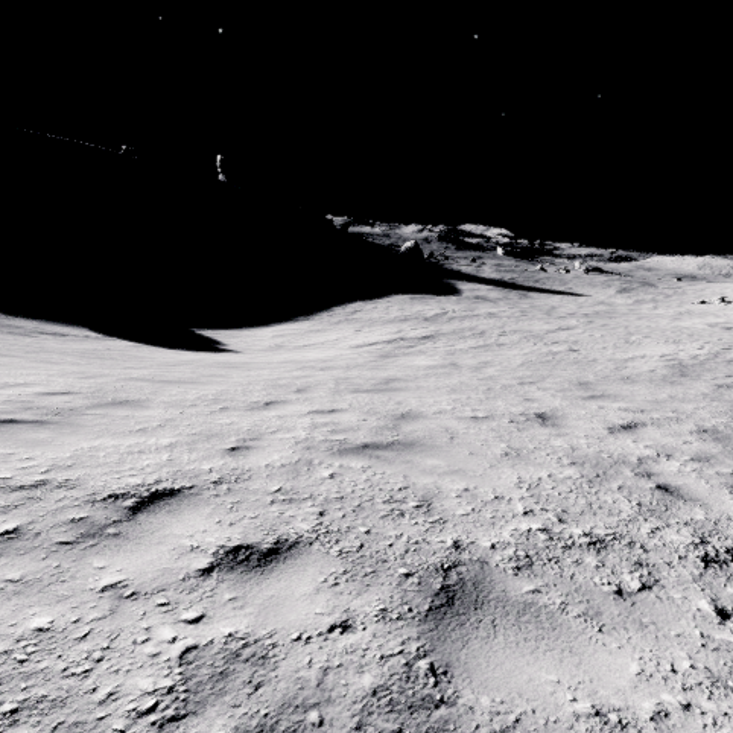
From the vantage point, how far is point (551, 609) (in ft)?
9.11

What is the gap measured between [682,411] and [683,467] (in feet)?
11.1

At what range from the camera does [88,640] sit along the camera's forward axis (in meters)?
2.17

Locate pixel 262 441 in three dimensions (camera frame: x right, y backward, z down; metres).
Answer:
(-1.12, -5.23, 0.79)

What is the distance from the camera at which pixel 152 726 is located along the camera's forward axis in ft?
5.96

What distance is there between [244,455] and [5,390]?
491 cm

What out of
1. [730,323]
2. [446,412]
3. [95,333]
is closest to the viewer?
[446,412]

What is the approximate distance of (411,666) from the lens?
224cm

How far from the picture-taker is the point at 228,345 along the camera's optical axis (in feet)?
75.6

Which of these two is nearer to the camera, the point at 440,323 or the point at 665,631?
the point at 665,631

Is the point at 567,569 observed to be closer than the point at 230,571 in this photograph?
No

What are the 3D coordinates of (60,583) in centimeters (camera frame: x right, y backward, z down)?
(-158, -253, 110)

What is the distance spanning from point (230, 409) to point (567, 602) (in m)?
5.18

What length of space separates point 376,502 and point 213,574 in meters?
1.47

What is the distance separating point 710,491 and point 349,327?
26062mm

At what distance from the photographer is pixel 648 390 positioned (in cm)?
1027

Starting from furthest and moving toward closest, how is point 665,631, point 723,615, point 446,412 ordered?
1. point 446,412
2. point 723,615
3. point 665,631

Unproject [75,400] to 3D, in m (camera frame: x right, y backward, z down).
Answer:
(-4.17, -6.81, 0.48)

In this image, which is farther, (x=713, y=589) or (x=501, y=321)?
(x=501, y=321)

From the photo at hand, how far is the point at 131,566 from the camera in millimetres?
2735

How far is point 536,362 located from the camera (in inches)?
583

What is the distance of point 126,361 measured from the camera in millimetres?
13799

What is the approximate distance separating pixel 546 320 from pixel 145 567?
100.0 ft
